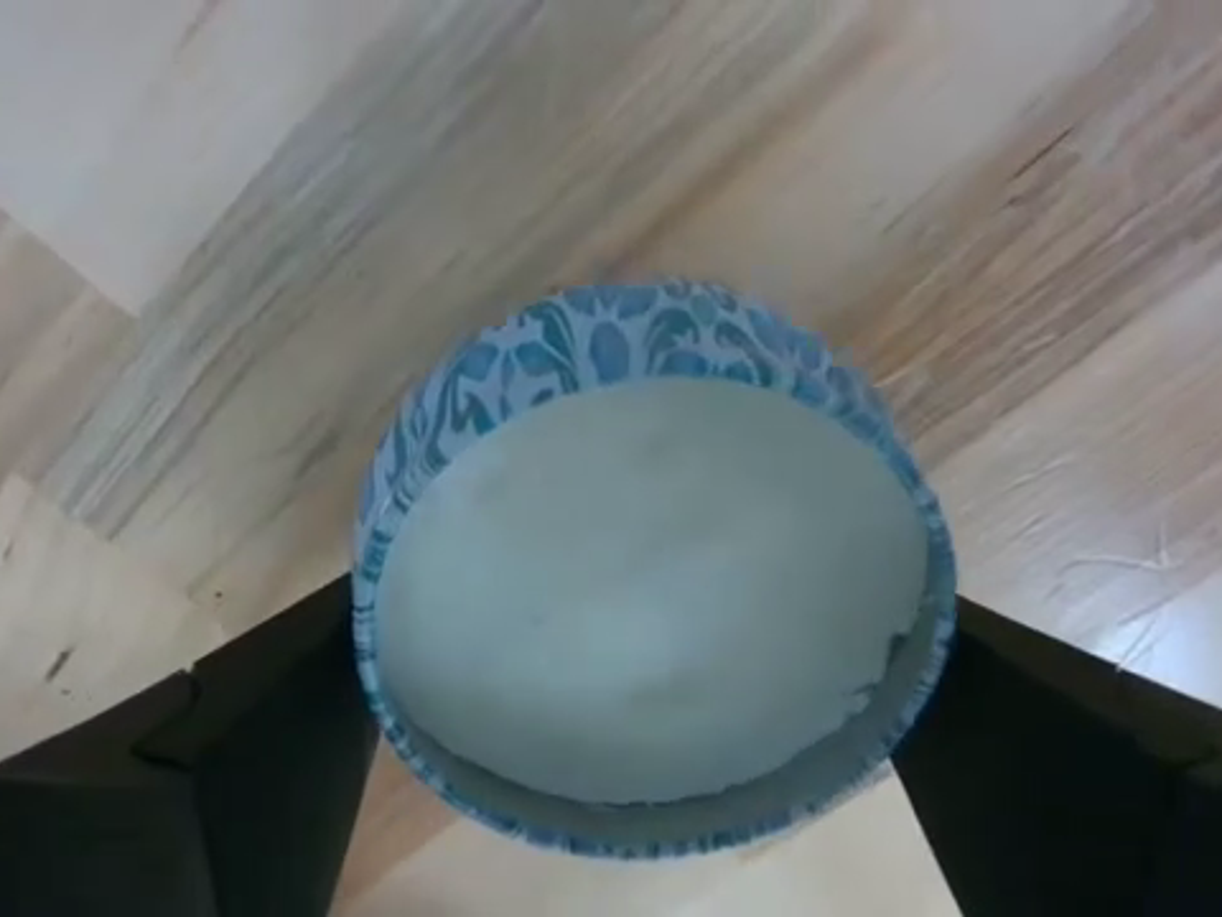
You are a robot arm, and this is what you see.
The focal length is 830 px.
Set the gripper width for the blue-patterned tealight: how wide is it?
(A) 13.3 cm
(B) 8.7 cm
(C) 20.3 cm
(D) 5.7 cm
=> (D)
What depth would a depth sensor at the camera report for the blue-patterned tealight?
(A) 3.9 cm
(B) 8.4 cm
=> (B)
